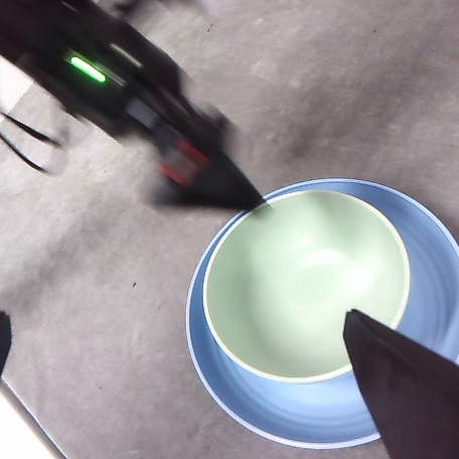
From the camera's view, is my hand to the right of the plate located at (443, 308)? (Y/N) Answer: N.
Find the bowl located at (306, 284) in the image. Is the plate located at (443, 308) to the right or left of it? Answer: Right.
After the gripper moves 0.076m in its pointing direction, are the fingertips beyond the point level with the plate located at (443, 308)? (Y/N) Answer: N.
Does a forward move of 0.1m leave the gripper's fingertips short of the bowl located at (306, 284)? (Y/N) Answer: Y.
